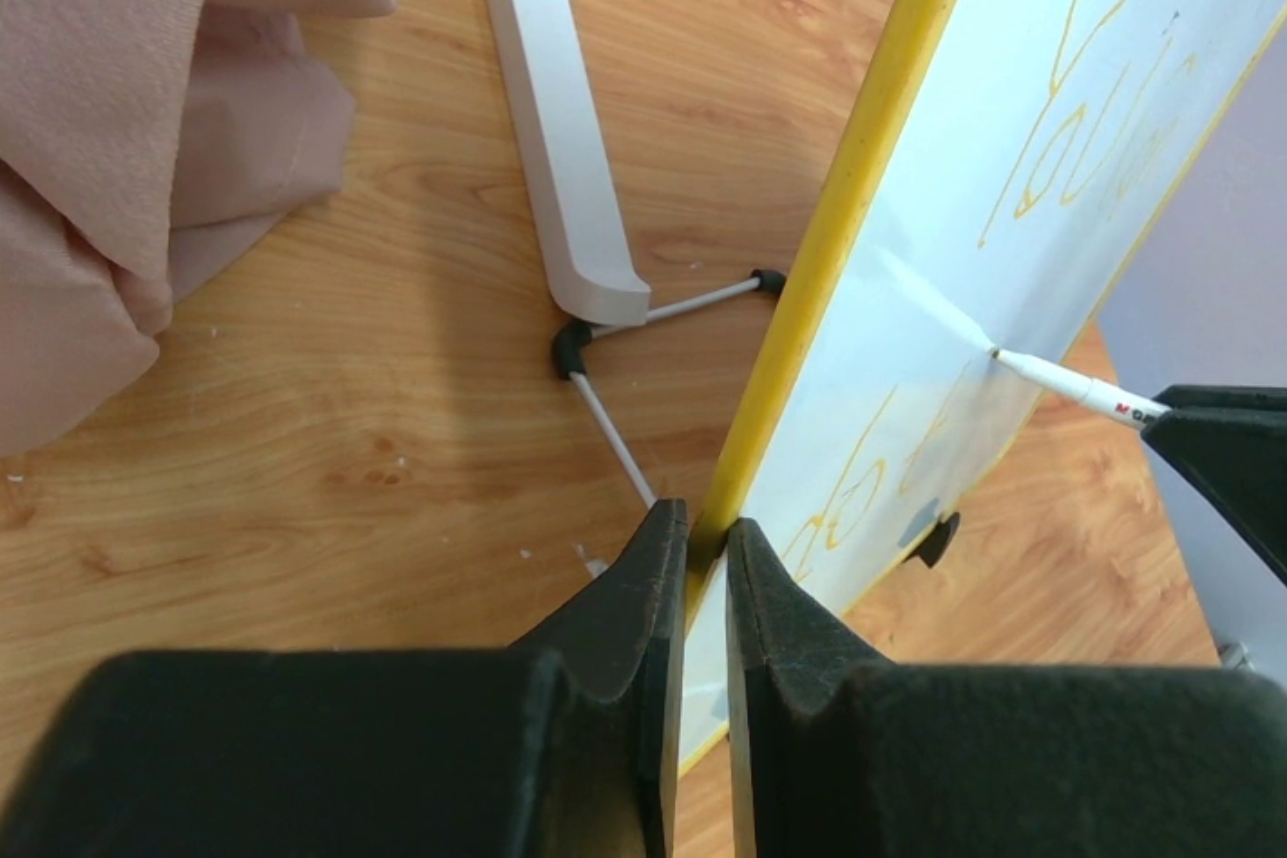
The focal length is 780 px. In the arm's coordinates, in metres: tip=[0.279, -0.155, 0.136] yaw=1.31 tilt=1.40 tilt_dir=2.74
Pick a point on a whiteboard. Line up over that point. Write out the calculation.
Whiteboard: pixel (1045, 96)
Spot straight below the gripper: (438, 636)
Offset right in the image ≈ 0.018 m
Offset up in the image ≈ 0.069 m
Image right, in the arm's axes = (cos(yaw), sin(yaw)) = (cos(1.31), sin(1.31)) = (0.258, 0.966)
Image up, in the arm's axes = (-sin(yaw), cos(yaw)) = (-0.966, 0.258)
Move = offset right × image right + offset up × image up = 0.018 × (0.258, 0.966) + 0.069 × (-0.966, 0.258) = (-0.062, 0.035) m
Target = tip + move = (0.279, -0.155) + (-0.062, 0.035) = (0.217, -0.120) m
Distance to move = √((-0.062)² + 0.035²) = 0.071 m
Lined up already (within 0.02 m)? 0.071 ≥ 0.02, so no
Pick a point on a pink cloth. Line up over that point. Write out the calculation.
Pink cloth: pixel (140, 116)
Spot straight below the gripper: (438, 636)
Offset right in the image ≈ -0.104 m
Offset up in the image ≈ 0.042 m
Image right, in the arm's axes = (cos(yaw), sin(yaw)) = (cos(1.31), sin(1.31)) = (0.258, 0.966)
Image up, in the arm's axes = (-sin(yaw), cos(yaw)) = (-0.966, 0.258)
Move = offset right × image right + offset up × image up = -0.104 × (0.258, 0.966) + 0.042 × (-0.966, 0.258) = (-0.067, -0.090) m
Target = tip + move = (0.279, -0.155) + (-0.067, -0.090) = (0.212, -0.245) m
Distance to move = √((-0.067)² + (-0.090)²) = 0.112 m
Lined up already (within 0.02 m)? 0.112 ≥ 0.02, so no
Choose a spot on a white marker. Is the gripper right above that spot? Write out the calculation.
White marker: pixel (1105, 397)
Spot straight below the gripper: (438, 636)
Offset right in the image ≈ 0.137 m
Offset up in the image ≈ 0.072 m
Image right, in the arm's axes = (cos(yaw), sin(yaw)) = (cos(1.31), sin(1.31)) = (0.258, 0.966)
Image up, in the arm's axes = (-sin(yaw), cos(yaw)) = (-0.966, 0.258)
Move = offset right × image right + offset up × image up = 0.137 × (0.258, 0.966) + 0.072 × (-0.966, 0.258) = (-0.034, 0.151) m
Target = tip + move = (0.279, -0.155) + (-0.034, 0.151) = (0.245, -0.004) m
Distance to move = √((-0.034)² + 0.151²) = 0.155 m
Lined up (within 0.02 m)? 0.155 ≥ 0.02, so no
